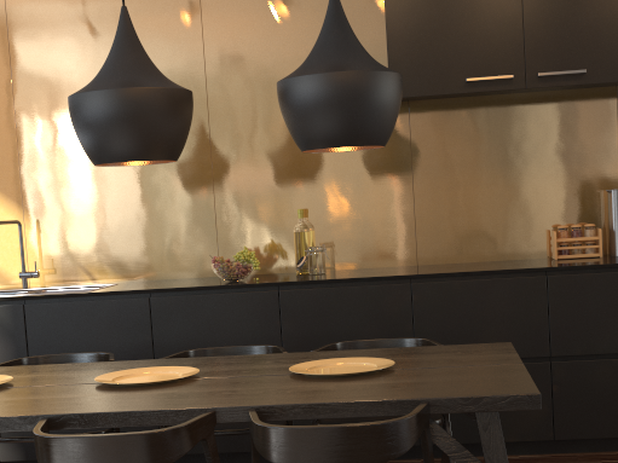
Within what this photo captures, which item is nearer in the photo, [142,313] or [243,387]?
[243,387]

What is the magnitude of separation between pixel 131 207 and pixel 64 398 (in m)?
2.61

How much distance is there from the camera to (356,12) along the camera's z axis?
5701mm

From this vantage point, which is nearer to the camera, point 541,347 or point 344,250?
point 541,347

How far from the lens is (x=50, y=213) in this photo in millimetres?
5921

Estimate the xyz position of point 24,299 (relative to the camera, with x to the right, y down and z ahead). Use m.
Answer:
(-1.38, 0.33, 5.22)

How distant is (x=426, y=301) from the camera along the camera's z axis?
16.4 ft

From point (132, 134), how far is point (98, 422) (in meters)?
0.93

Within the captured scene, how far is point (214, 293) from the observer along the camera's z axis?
5.14 meters

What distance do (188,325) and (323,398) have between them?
2.17 metres

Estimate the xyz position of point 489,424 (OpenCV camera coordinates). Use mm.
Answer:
(512, 550, 3003)

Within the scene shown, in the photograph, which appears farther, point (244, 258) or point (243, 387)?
point (244, 258)

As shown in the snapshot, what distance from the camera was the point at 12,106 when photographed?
19.4 feet

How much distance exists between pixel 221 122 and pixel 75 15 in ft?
3.23

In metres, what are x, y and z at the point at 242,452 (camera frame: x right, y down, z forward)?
(-0.32, 1.08, 5.16)

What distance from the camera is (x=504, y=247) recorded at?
18.5 feet

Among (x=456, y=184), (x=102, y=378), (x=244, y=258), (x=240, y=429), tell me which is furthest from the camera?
(x=456, y=184)

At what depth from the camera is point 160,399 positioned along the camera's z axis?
126 inches

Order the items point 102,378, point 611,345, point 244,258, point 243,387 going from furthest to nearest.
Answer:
1. point 244,258
2. point 611,345
3. point 102,378
4. point 243,387

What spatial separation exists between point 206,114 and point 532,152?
1.75m

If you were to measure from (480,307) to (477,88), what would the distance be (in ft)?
3.47

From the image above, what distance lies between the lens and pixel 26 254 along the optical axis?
234 inches

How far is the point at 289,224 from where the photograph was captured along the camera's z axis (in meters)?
5.77
